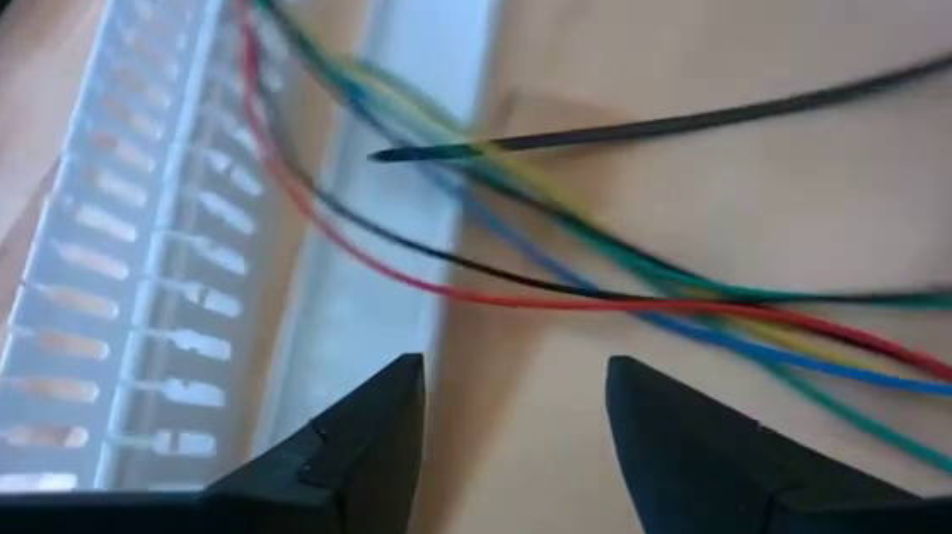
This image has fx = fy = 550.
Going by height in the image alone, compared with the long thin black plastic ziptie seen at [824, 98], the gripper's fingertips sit lower.
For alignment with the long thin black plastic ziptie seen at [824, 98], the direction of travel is right.
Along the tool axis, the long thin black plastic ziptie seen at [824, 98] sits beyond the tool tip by 78 mm.
